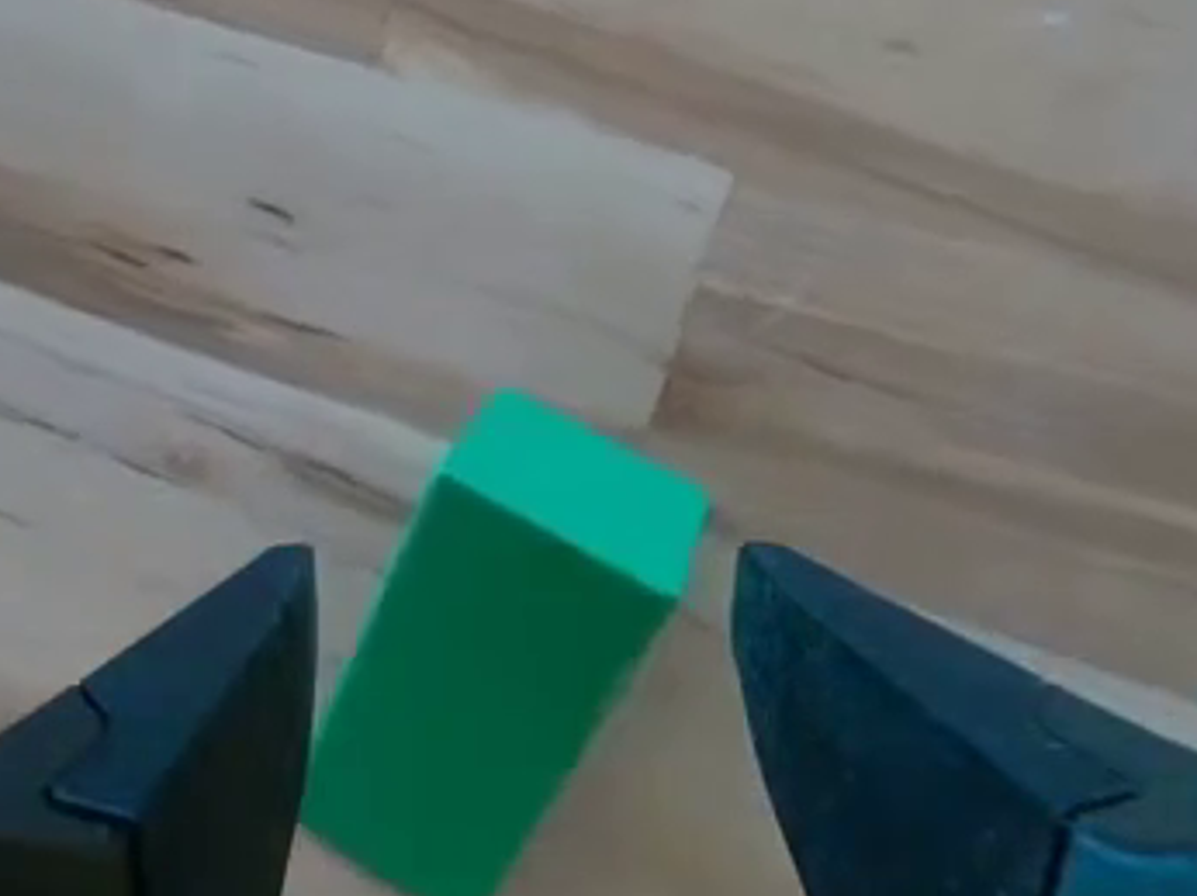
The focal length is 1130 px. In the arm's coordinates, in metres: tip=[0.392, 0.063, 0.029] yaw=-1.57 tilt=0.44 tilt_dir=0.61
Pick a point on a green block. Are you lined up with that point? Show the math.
Green block: pixel (510, 648)
Where the gripper would land: (567, 564)
Gap right in the picture: about -0.007 m
Gap up in the picture: about -0.011 m
Picture right, in the arm's axes = (cos(yaw), sin(yaw)) = (cos(-1.57), sin(-1.57)) = (0.001, -1.000)
Picture up, in the arm's axes = (-sin(yaw), cos(yaw)) = (1.000, 0.001)
Move = gap right * picture right + gap up * picture up = -0.007 * (0.001, -1.000) + (-0.011) * (1.000, 0.001) = (-0.011, 0.007) m
New position = tip + move = (0.392, 0.063) + (-0.011, 0.007) = (0.381, 0.070) m
Length of the move = sqrt((-0.011)^2 + 0.007^2) = 0.013 m
Lined up (within 0.02 m)? 0.013 < 0.02, so yes
